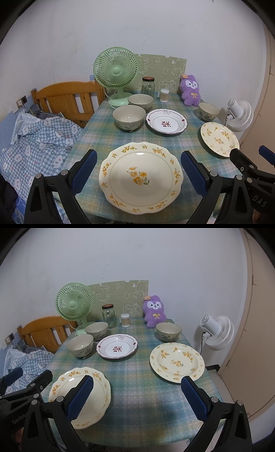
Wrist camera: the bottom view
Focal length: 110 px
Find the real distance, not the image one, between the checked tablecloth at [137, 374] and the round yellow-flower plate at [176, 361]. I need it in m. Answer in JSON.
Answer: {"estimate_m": 0.160}
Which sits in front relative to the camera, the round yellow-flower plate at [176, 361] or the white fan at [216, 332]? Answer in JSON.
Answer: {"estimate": "round yellow-flower plate"}
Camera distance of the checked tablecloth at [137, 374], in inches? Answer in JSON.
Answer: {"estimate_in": 13.7}
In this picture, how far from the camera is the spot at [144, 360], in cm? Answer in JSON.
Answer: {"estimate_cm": 40.3}
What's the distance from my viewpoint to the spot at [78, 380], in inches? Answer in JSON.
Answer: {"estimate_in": 12.2}
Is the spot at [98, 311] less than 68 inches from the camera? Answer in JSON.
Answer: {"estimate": true}
